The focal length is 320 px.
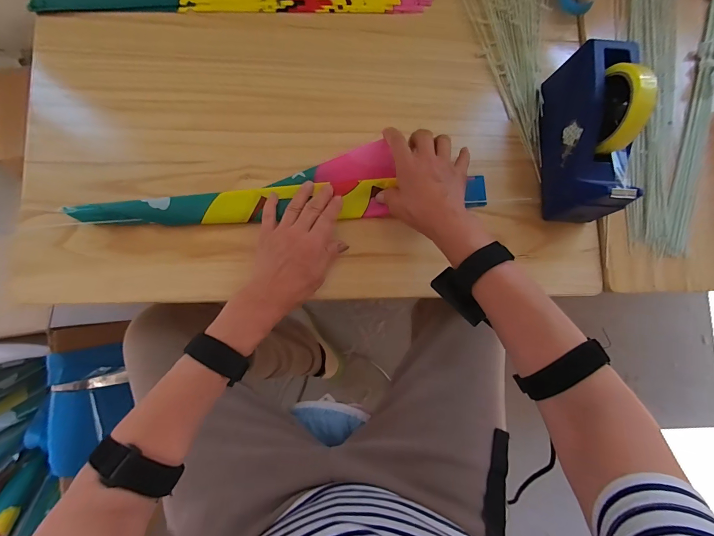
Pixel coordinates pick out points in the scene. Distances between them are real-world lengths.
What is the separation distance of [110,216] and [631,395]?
1.841ft

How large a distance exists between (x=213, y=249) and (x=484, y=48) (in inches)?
19.08

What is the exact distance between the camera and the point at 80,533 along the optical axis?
0.762 ft

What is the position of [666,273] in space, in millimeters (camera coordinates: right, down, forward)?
(438, 8, 457)

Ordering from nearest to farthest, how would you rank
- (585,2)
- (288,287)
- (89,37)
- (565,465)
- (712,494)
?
1. (565,465)
2. (288,287)
3. (89,37)
4. (585,2)
5. (712,494)

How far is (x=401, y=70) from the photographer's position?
46.7cm

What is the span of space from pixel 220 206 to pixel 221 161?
73 millimetres

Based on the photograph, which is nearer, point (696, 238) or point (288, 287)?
point (288, 287)

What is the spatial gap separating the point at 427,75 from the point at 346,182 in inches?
8.03

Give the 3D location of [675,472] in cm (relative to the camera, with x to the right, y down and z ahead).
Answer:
(21.0, 13.5, 21.3)

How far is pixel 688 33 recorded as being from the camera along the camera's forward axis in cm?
49.8

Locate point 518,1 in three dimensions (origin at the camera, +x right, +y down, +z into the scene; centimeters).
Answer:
(23.8, -39.2, 47.6)

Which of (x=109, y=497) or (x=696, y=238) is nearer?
(x=109, y=497)

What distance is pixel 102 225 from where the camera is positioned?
1.366 feet

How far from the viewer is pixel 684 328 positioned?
1051 millimetres

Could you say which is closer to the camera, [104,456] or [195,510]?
[104,456]

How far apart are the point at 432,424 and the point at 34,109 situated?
2.139ft

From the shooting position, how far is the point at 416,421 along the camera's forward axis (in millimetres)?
427

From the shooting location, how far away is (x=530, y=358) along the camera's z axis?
0.913ft

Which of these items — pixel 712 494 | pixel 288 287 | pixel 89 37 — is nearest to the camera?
pixel 288 287

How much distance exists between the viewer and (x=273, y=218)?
1.297 ft

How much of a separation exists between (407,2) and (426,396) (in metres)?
0.563

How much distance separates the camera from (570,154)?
41.2cm
